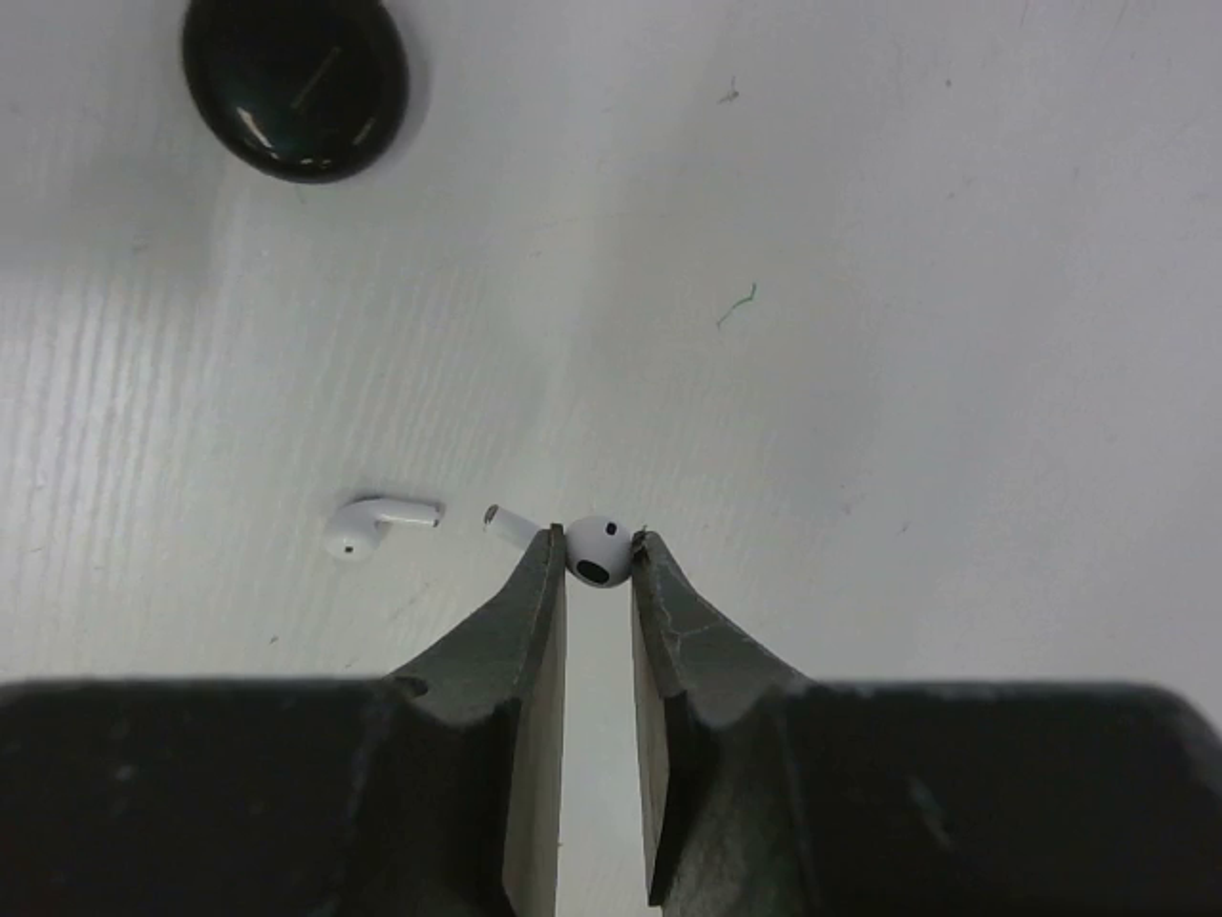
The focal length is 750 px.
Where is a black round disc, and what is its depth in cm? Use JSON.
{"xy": [298, 81], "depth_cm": 16.4}
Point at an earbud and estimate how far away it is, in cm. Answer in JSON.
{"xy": [354, 533], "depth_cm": 21.4}
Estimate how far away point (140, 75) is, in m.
0.173
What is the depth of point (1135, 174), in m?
0.251
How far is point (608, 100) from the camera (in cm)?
20.1
